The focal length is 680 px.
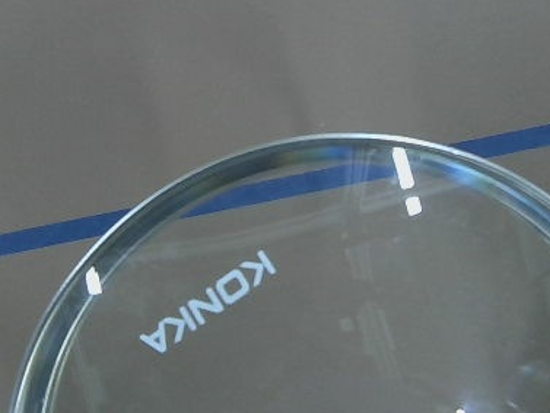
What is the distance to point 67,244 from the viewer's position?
0.334 metres

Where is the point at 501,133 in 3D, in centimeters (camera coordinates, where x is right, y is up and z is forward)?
(11.0, 3.5, 32.3)

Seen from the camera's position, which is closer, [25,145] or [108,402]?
[108,402]

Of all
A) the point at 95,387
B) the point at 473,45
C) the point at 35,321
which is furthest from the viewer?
the point at 35,321

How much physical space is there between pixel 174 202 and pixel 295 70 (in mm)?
138

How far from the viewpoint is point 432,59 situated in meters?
0.320

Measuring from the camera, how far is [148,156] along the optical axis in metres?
0.328

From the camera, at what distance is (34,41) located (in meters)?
0.323

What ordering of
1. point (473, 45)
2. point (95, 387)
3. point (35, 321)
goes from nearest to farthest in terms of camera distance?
point (95, 387) < point (473, 45) < point (35, 321)

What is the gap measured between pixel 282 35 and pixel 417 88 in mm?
70

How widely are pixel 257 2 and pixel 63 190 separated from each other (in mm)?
129

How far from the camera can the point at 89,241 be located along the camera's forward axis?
33.3 centimetres

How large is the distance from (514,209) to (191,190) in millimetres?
100

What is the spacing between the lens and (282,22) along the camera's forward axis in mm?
319

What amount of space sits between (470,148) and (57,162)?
199 millimetres

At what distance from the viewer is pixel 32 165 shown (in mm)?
330

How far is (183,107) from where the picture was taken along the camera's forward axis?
0.325 meters

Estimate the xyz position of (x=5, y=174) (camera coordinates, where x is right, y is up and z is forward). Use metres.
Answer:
(-0.128, 0.016, 0.331)

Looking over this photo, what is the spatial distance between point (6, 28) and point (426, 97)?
203 mm

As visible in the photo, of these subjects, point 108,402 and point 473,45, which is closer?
point 108,402

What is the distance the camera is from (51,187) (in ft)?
1.086

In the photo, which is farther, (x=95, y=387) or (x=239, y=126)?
(x=239, y=126)

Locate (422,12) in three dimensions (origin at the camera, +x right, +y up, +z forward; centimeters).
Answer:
(7.1, 9.3, 31.7)
